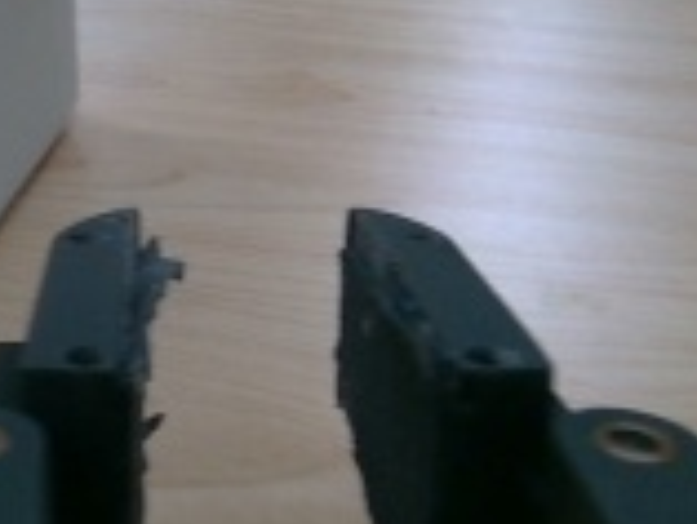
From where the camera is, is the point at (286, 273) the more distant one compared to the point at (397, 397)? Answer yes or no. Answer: Yes.
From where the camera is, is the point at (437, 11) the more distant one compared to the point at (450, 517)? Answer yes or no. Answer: Yes.
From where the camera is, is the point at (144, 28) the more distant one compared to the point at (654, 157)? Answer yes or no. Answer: Yes.
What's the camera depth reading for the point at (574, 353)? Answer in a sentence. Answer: The point at (574, 353) is at a depth of 25 cm.
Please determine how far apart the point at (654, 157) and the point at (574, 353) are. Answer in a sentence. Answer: Measured in 3D, the distance from the point at (654, 157) to the point at (574, 353) is 10 cm.
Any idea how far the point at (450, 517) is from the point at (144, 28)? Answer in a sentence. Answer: Going straight from the point at (450, 517) to the point at (144, 28) covers 33 cm.
